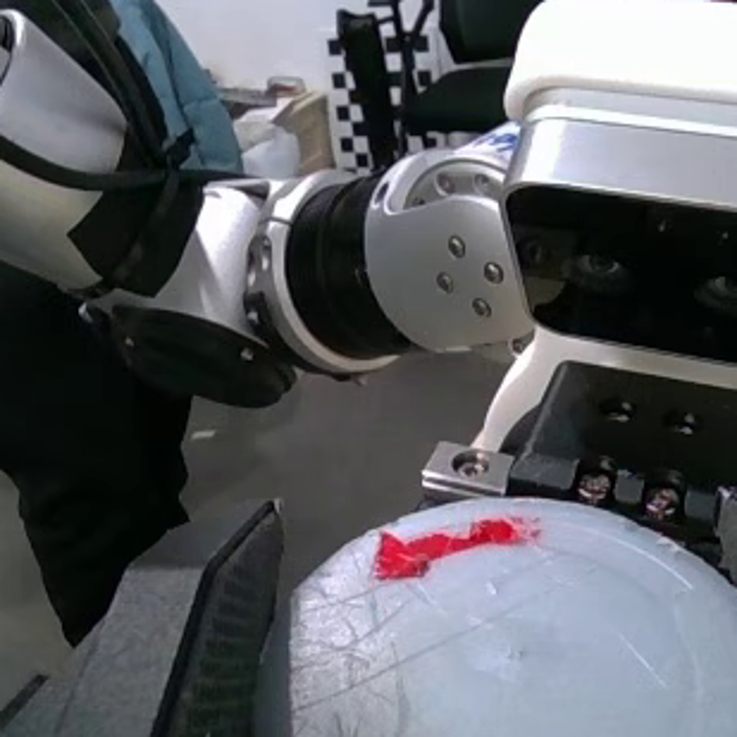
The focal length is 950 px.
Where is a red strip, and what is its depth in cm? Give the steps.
Location: (401, 559)
Endpoints: (376, 558), (532, 538)
Apparent span = √((532 − 376)² + (558 − 538)²) = 157 px
True span ≈ 1.5 cm
Distance from the camera = focal length × true span ÷ apparent span = 950 × 1.5 ÷ 157 = 9.1 cm
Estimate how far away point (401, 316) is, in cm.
28.7
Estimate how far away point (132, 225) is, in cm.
29.9
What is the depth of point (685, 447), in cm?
13.9
